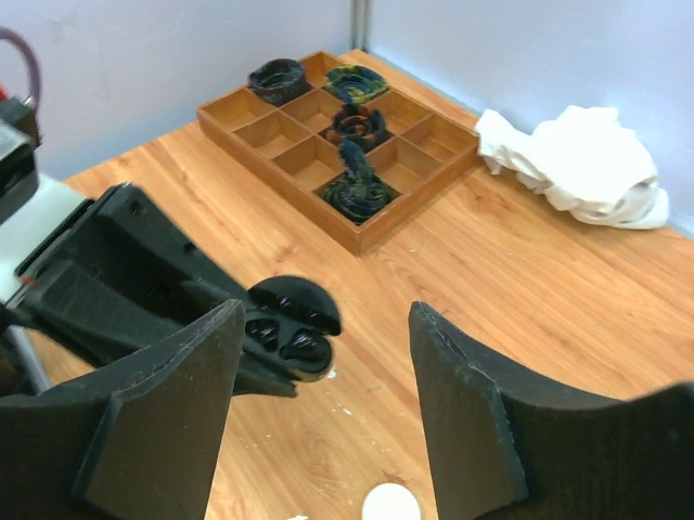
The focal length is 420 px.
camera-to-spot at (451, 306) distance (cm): 49.1
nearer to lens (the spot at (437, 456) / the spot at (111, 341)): spot at (437, 456)
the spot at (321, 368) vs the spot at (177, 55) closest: spot at (321, 368)
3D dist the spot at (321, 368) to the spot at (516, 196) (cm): 50.2
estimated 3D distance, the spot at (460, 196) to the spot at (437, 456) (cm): 52.8
